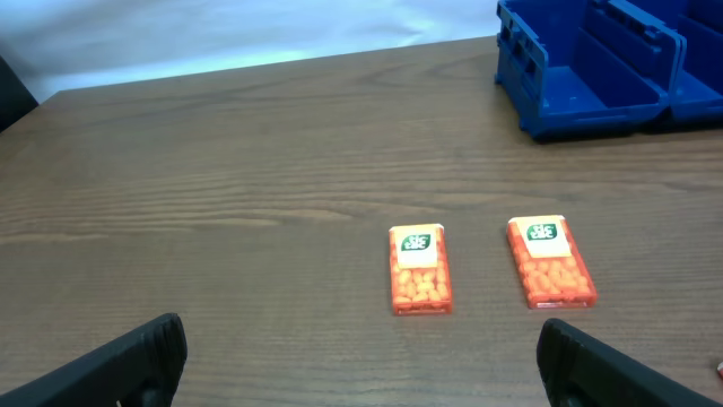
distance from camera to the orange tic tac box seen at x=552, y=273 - 22 cm
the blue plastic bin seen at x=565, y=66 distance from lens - 42 cm
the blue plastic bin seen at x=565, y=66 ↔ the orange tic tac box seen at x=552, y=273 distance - 30 cm
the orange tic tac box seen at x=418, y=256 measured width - 4 cm
